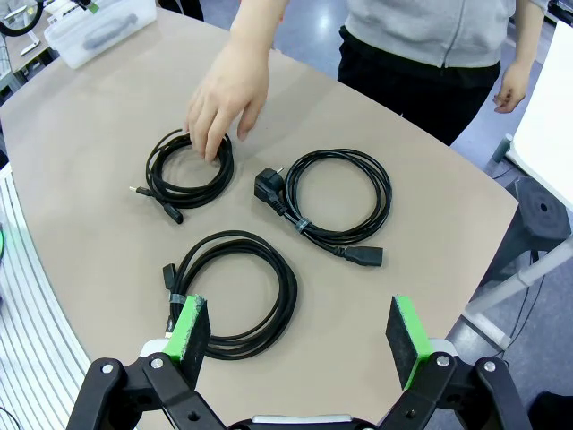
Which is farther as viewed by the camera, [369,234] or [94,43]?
[94,43]

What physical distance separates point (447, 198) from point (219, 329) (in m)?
0.357

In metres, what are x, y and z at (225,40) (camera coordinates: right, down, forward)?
(-0.145, -0.421, 0.659)

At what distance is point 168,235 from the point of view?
16.94 inches

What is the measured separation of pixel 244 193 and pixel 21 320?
44.4 cm

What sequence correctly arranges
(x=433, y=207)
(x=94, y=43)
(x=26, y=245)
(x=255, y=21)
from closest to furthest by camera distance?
(x=255, y=21), (x=433, y=207), (x=26, y=245), (x=94, y=43)

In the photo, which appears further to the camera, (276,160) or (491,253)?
(276,160)

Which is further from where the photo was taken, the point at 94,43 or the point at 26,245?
the point at 94,43

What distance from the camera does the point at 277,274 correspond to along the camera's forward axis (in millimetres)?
384

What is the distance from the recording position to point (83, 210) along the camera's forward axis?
1.512 ft

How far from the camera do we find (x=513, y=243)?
97.6 centimetres

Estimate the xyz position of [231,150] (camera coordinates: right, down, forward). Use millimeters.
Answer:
(-85, -111, 477)

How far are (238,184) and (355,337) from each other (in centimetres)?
26.1

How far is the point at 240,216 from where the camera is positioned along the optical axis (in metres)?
0.438

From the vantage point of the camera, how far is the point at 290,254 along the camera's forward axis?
408 millimetres

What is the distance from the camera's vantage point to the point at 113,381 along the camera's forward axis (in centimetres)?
8.1

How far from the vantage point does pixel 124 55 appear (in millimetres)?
680

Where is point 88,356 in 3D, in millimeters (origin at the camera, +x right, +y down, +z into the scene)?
(-277, 183, 366)

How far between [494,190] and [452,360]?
0.449 m

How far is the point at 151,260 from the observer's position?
414mm

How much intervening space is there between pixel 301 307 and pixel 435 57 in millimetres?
531

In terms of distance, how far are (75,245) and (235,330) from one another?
29.0 cm

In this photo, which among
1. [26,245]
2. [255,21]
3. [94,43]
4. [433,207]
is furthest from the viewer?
[94,43]
